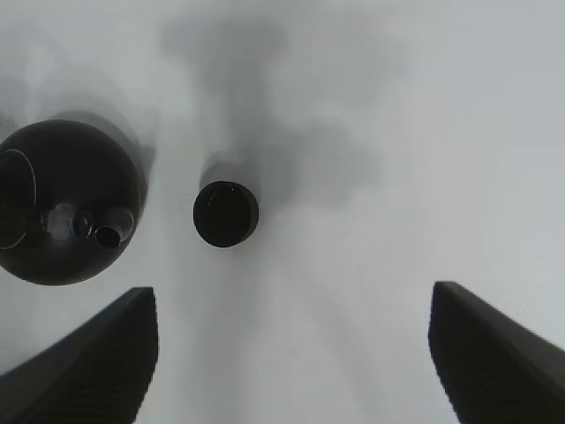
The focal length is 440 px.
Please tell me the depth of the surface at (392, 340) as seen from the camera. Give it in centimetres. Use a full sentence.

The depth of the surface at (392, 340) is 31.9 centimetres.

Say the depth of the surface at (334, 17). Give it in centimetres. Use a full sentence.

The camera is separated from the surface at (334, 17) by 32.7 centimetres.

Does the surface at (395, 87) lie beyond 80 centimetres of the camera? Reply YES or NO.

NO

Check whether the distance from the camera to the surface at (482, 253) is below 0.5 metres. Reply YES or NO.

YES

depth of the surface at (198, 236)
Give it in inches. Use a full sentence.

The camera is separated from the surface at (198, 236) by 14.1 inches.

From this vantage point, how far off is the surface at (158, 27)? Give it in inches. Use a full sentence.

Measured from the camera, the surface at (158, 27) is 14.3 inches away.

